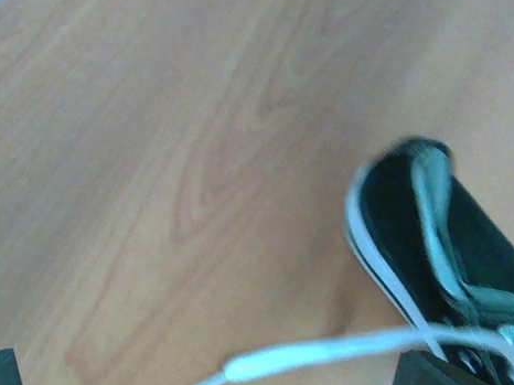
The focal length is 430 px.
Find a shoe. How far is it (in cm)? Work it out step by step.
Location: (421, 235)
Opposite edges: (402, 314), (505, 238)
Span in pixels = sqrt((505 - 402)^2 + (314 - 238)^2) = 128 px
Physical span ≈ 6.2 cm
Distance = focal length * physical span / span in pixels = 430 * 6.2 / 128 = 20.8 cm
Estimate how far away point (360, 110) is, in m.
0.270
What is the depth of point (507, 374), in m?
0.177
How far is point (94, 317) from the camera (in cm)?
23.6
